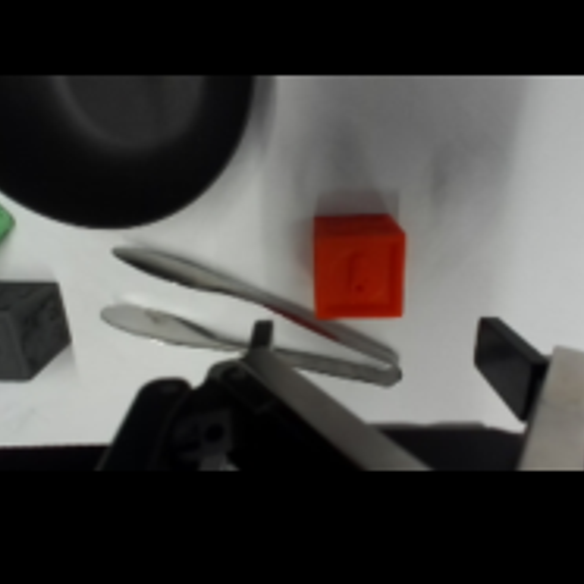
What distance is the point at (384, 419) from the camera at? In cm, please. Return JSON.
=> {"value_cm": 33.4}
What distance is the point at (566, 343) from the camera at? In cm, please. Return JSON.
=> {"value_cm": 29.6}
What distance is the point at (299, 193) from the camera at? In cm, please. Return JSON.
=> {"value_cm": 26.2}
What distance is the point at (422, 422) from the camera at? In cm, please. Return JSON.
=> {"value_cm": 33.3}
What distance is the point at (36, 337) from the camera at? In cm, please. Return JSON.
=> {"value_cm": 27.8}
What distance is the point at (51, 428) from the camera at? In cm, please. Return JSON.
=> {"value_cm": 35.4}
